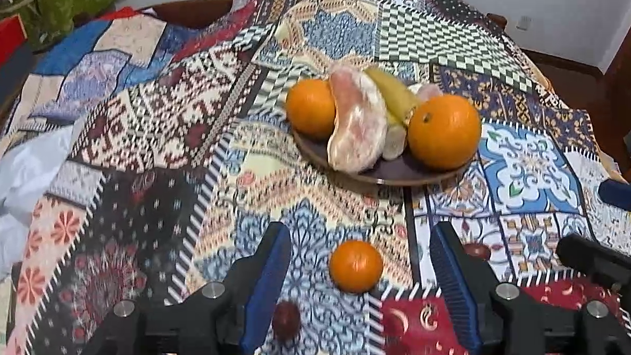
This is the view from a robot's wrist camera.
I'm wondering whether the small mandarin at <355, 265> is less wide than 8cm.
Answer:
Yes
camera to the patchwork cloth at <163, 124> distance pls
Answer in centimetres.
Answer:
~29.3cm
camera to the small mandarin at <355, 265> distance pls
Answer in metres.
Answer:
~0.201m
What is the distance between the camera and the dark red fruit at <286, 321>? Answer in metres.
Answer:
~0.186m
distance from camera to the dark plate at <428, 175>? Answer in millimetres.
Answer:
~276mm
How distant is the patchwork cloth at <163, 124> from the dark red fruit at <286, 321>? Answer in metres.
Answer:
~0.239m
